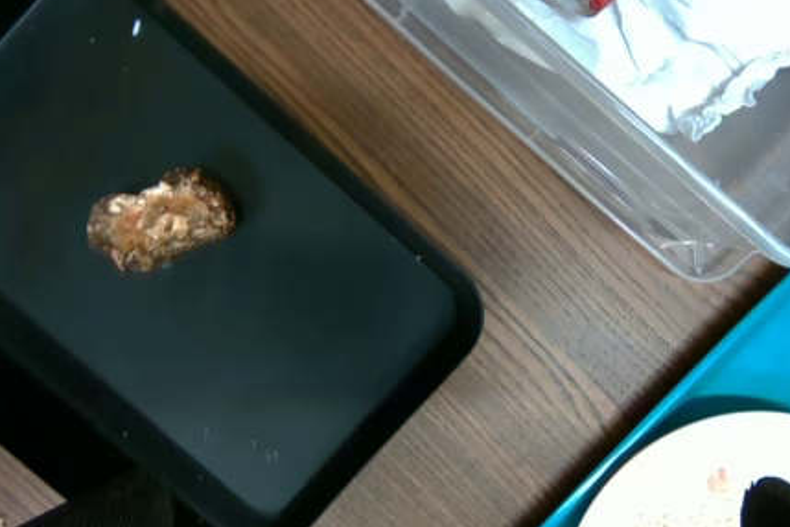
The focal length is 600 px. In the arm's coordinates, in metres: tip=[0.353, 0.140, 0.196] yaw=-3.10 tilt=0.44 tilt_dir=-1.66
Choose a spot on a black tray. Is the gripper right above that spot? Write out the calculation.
Black tray: at (229, 371)
Where the gripper would land: (432, 348)
Offset right in the image ≈ -0.101 m
Offset up in the image ≈ -0.012 m
Image right, in the arm's axes = (cos(yaw), sin(yaw)) = (cos(-3.10), sin(-3.10)) = (-0.999, -0.042)
Image up, in the arm's axes = (-sin(yaw), cos(yaw)) = (0.042, -0.999)
Move = offset right · image right + offset up · image up = -0.101 · (-0.999, -0.042) + (-0.012) · (0.042, -0.999) = (0.100, 0.016) m
New position = tip + move = (0.353, 0.140) + (0.100, 0.016) = (0.453, 0.156) m
Distance to move = √(0.100² + 0.016²) = 0.101 m
Lined up (within 0.02 m)? 0.101 ≥ 0.02, so no
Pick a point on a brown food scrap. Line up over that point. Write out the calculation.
Brown food scrap: at (148, 225)
Where the gripper would land: (432, 348)
Offset right in the image ≈ -0.131 m
Offset up in the image ≈ 0.057 m
Image right, in the arm's axes = (cos(yaw), sin(yaw)) = (cos(-3.10), sin(-3.10)) = (-0.999, -0.042)
Image up, in the arm's axes = (-sin(yaw), cos(yaw)) = (0.042, -0.999)
Move = offset right · image right + offset up · image up = -0.131 · (-0.999, -0.042) + 0.057 · (0.042, -0.999) = (0.133, -0.051) m
New position = tip + move = (0.353, 0.140) + (0.133, -0.051) = (0.486, 0.089) m
Distance to move = √(0.133² + (-0.051)²) = 0.142 m
Lined up to begin with (within 0.02 m)? 0.142 ≥ 0.02, so no
